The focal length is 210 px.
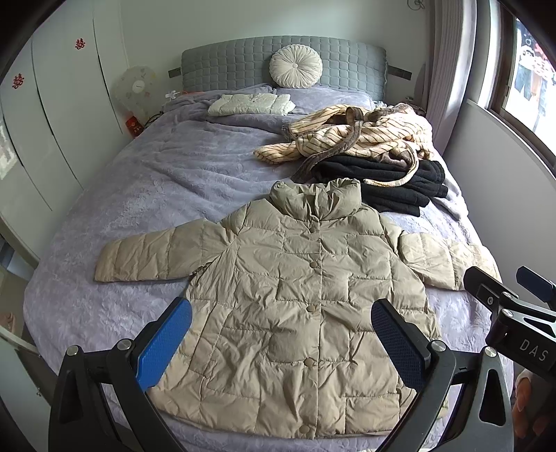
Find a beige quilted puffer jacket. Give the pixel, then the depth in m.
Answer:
[306,299], 0.310 m

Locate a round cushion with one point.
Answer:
(295, 68)

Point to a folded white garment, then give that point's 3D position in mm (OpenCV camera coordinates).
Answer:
(250, 103), at (-115, -580, 790)

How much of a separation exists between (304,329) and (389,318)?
0.217 metres

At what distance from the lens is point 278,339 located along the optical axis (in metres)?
0.278

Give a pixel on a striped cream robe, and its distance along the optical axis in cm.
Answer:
(361,136), 45.4 cm

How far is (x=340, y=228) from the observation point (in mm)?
390

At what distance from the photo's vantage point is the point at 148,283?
360 mm

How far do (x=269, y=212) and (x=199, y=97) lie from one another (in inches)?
38.82

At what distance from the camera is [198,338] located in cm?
28.4

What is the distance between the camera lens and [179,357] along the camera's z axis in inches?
10.42

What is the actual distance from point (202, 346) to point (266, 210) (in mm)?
273

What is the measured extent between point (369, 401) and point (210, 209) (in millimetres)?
488

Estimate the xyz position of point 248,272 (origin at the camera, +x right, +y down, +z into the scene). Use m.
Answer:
(-0.046, 0.054, 0.340)

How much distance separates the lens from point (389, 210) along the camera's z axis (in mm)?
439

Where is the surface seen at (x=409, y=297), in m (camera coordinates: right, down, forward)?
(0.219, 0.098, 0.298)

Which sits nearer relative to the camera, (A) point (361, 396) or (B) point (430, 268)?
(A) point (361, 396)

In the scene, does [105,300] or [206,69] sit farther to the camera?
[206,69]

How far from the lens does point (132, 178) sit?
566 mm

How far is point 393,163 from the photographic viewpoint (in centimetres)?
44.8

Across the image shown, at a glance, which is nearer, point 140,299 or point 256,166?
point 140,299
